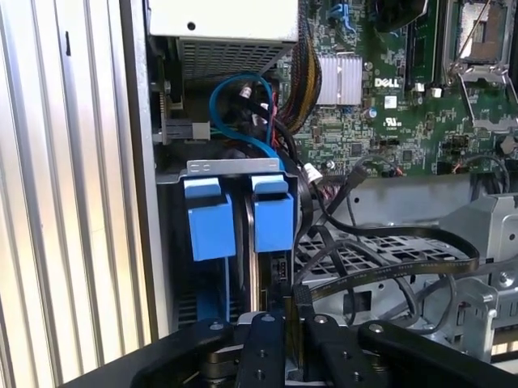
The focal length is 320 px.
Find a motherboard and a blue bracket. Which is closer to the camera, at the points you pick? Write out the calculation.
Motherboard: pixel (418, 94), depth ≈ 31.0 cm
Blue bracket: pixel (273, 218), depth ≈ 15.8 cm
Depths: 15.8 < 31.0
Closer to the camera: blue bracket
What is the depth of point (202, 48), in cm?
14.3
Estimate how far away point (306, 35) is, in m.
0.206
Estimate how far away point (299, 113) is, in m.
0.225
